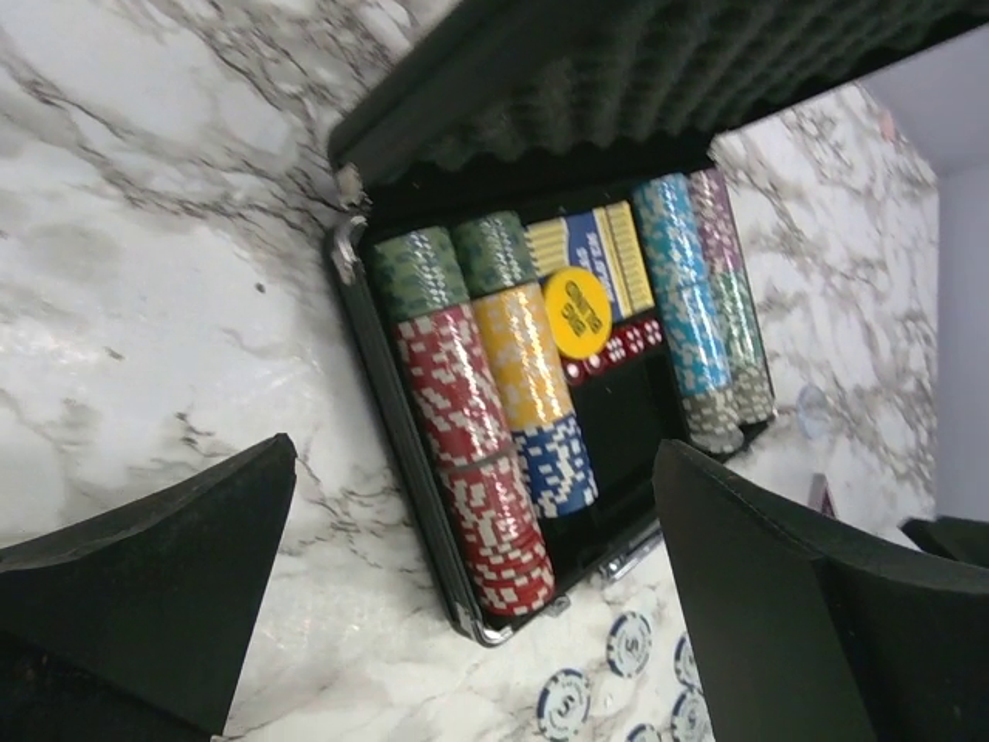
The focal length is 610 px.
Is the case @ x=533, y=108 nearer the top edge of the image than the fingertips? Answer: Yes.
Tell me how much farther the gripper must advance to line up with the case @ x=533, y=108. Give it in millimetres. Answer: Approximately 148 mm.
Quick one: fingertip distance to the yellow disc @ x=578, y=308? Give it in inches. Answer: Approximately 7.7 in.
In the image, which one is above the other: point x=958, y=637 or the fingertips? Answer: The fingertips.
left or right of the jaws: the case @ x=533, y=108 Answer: Right.
